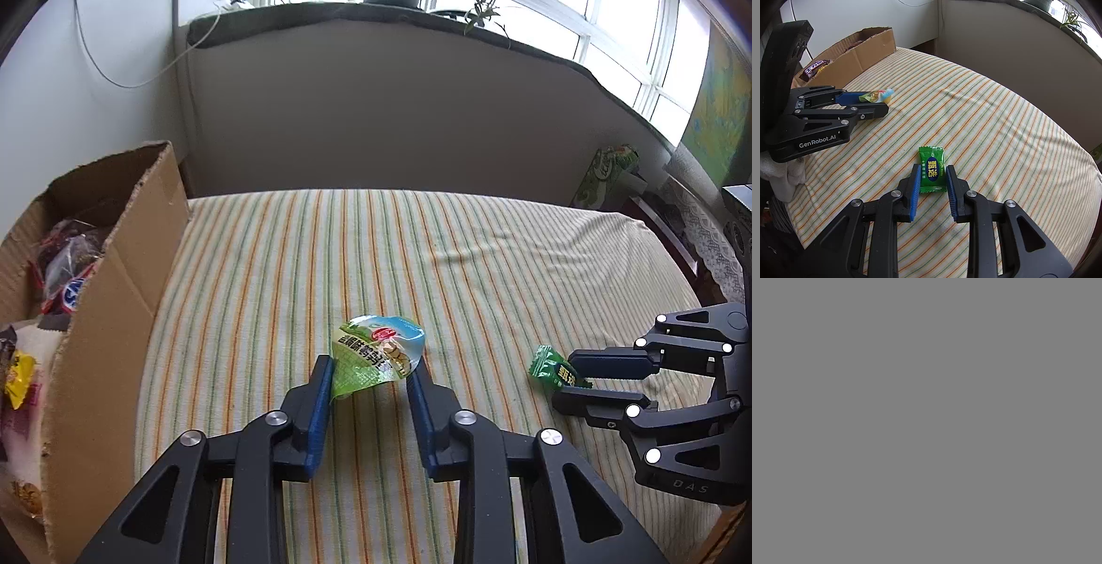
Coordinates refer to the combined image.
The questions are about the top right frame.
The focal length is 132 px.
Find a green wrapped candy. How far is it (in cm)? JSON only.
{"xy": [931, 158], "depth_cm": 12.3}
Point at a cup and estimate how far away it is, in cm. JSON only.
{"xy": [876, 96], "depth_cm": 14.1}
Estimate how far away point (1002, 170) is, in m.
0.12
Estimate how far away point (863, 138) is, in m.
0.15
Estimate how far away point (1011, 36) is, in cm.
34.7
